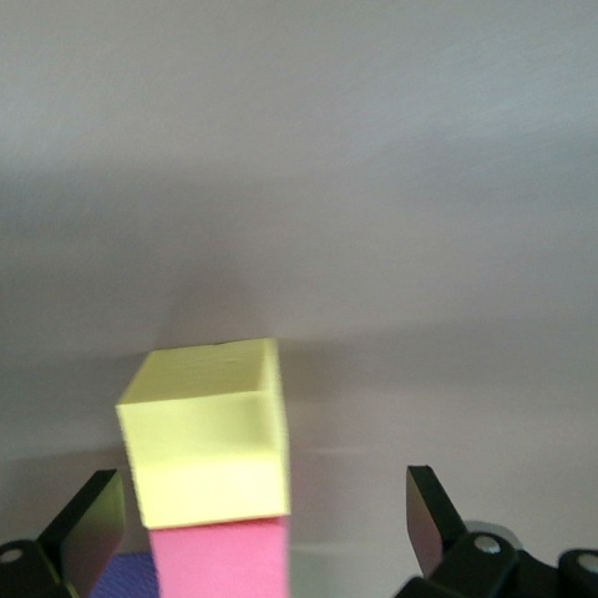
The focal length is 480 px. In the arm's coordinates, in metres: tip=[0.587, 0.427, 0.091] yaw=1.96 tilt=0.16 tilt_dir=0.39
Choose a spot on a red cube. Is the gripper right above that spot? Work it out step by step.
Red cube: at (221, 560)
Spot straight below the gripper: (269, 429)
Offset right in the image: about -0.024 m
Offset up in the image: about -0.069 m
Image right, in the arm's axes = (cos(yaw), sin(yaw)) = (cos(1.96), sin(1.96)) = (-0.379, 0.925)
Image up, in the arm's axes = (-sin(yaw), cos(yaw)) = (-0.925, -0.379)
Move = offset right * image right + offset up * image up = -0.024 * (-0.379, 0.925) + (-0.069) * (-0.925, -0.379) = (0.073, 0.004) m
New position = tip + move = (0.587, 0.427) + (0.073, 0.004) = (0.660, 0.431) m
Distance to move = sqrt(0.073^2 + 0.004^2) = 0.073 m
Lined up (within 0.02 m)? 0.073 >= 0.02, so no
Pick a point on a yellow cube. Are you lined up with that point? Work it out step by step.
Yellow cube: at (208, 430)
Spot straight below the gripper: (269, 429)
Offset right in the image: about -0.023 m
Offset up in the image: about 0.001 m
Image right, in the arm's axes = (cos(yaw), sin(yaw)) = (cos(1.96), sin(1.96)) = (-0.379, 0.925)
Image up, in the arm's axes = (-sin(yaw), cos(yaw)) = (-0.925, -0.379)
Move = offset right * image right + offset up * image up = -0.023 * (-0.379, 0.925) + 0.001 * (-0.925, -0.379) = (0.008, -0.022) m
New position = tip + move = (0.587, 0.427) + (0.008, -0.022) = (0.595, 0.405) m
Distance to move = sqrt(0.008^2 + (-0.022)^2) = 0.023 m
Lined up (within 0.02 m)? 0.023 >= 0.02, so no
